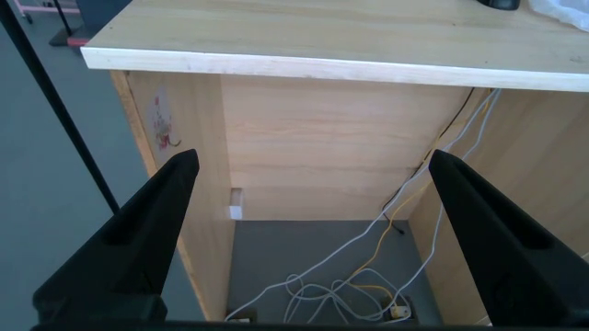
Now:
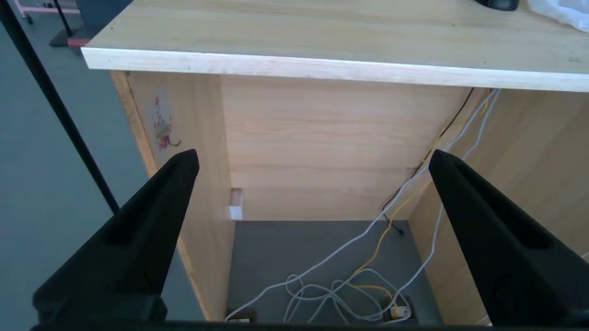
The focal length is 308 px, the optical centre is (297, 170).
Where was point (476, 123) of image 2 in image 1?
[476, 123]
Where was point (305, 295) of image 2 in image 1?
[305, 295]
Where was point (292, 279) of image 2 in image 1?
[292, 279]
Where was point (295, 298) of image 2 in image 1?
[295, 298]
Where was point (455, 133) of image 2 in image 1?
[455, 133]
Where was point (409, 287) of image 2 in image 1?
[409, 287]
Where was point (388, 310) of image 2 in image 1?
[388, 310]
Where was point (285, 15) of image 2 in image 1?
[286, 14]
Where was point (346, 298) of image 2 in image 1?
[346, 298]
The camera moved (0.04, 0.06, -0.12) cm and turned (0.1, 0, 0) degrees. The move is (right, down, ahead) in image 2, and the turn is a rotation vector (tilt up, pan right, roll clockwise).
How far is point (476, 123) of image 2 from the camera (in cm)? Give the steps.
In image 1: (476, 123)
Lens distortion: small
Without the rotation = (476, 123) rotated by (-0.1, 0, 0) degrees = (476, 124)
Shift in y = 124 - 123 = 1 px, too small to triangulate
Depth by eye: about 91.1 cm
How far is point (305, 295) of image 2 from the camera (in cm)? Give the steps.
In image 1: (305, 295)
Lens distortion: small
Without the rotation = (305, 295) rotated by (-0.1, 0, 0) degrees = (305, 296)
Shift in y = 296 - 295 = 1 px, too small to triangulate
Depth by eye: about 109.6 cm
